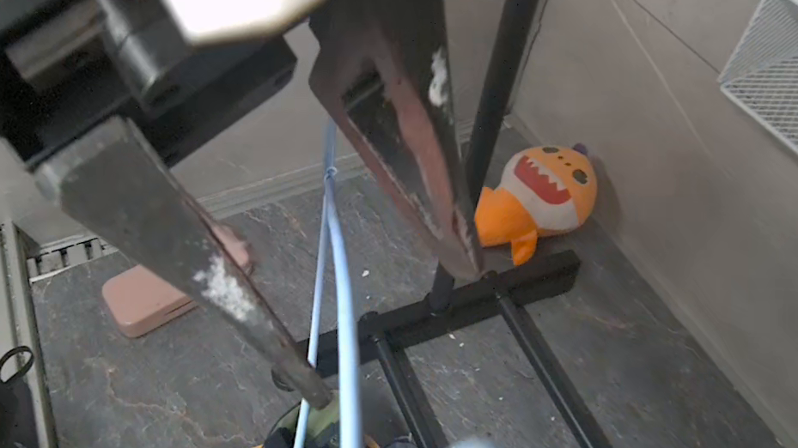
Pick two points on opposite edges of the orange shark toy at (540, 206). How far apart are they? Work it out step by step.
Real span ≈ 10.7 cm
Endpoints: (509, 160), (558, 233)
Apparent span = √((558 − 509)² + (233 − 160)²) = 88 px
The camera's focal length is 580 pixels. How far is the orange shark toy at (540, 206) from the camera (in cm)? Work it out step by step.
Depth = focal length × real span ÷ apparent span = 580 × 10.7 ÷ 88 = 70.5 cm
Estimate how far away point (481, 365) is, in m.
0.65
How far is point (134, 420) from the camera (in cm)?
59.9
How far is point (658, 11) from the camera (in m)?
0.64
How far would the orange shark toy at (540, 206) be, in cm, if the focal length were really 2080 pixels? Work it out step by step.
Depth = focal length × real span ÷ apparent span = 2080 × 10.7 ÷ 88 = 252.9 cm
